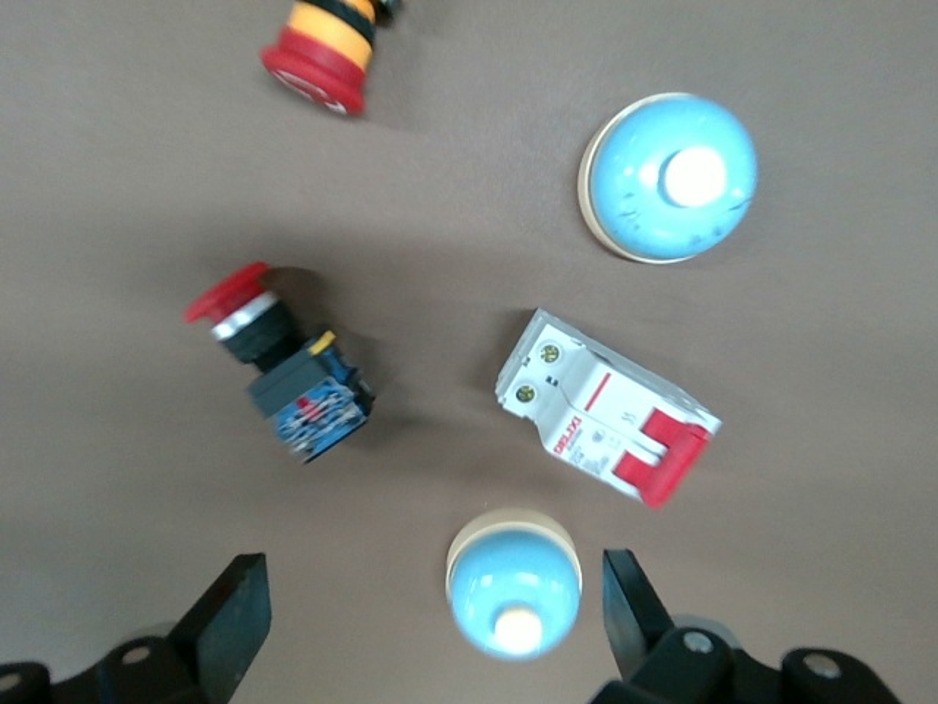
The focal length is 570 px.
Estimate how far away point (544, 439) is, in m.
0.194
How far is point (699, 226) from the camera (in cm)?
20.1
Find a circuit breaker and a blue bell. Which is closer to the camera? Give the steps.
Circuit breaker: at (608, 426), depth ≈ 18.8 cm
Blue bell: at (513, 583), depth ≈ 23.8 cm
Comparison: 18.8 < 23.8
Answer: circuit breaker
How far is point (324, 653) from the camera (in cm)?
28.7
